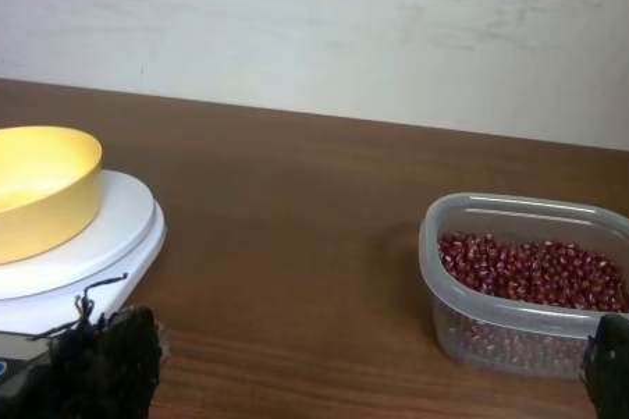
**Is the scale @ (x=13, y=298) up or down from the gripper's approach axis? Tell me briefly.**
Move the gripper down.

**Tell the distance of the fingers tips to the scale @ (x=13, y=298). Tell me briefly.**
Something like 28.8cm.

